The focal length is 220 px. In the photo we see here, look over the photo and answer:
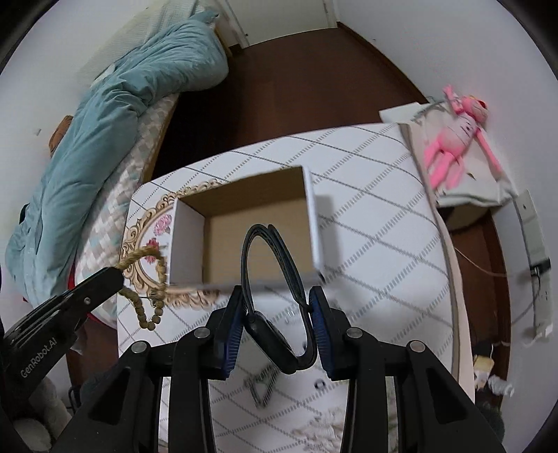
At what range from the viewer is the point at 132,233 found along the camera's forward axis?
0.38 m

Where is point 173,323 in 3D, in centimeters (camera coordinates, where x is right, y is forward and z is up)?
(-16.5, 29.3, -13.7)

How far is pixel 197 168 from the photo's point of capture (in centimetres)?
37.2

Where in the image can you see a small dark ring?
[318,384]

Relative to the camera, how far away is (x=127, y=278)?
35.2 cm

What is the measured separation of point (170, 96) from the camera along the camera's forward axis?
632mm

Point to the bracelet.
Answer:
[153,278]

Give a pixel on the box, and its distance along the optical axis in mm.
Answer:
(312, 223), 202 mm

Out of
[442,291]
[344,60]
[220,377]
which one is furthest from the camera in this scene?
[344,60]

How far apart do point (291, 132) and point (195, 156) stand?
20.48 inches

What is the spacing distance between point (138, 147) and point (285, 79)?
1002 millimetres

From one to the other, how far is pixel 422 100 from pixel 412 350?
3.780 feet

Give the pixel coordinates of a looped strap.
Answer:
[279, 278]

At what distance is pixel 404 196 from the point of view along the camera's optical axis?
25.0cm

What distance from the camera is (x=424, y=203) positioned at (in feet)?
0.78

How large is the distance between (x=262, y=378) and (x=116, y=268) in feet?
0.71

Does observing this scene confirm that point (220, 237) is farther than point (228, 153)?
No

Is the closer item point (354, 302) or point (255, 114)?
point (354, 302)

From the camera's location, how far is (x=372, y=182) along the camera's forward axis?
26.9cm

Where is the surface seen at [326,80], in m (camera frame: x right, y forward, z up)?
(0.283, 0.961, 0.888)

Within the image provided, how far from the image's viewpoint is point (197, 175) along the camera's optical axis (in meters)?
0.37
